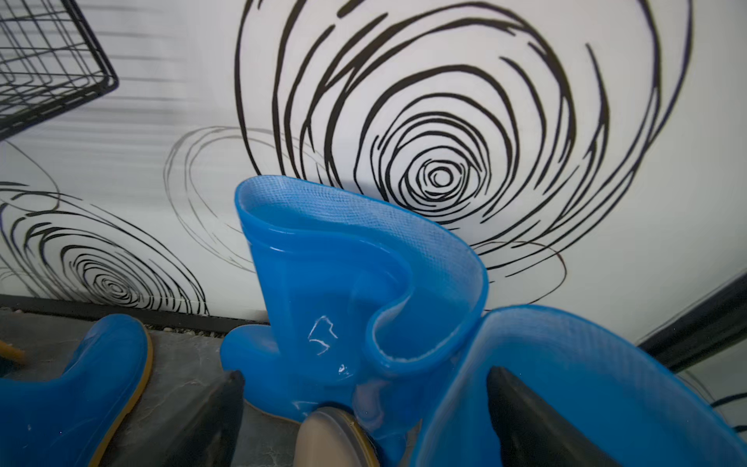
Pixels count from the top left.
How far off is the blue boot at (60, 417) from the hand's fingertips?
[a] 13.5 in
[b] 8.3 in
a
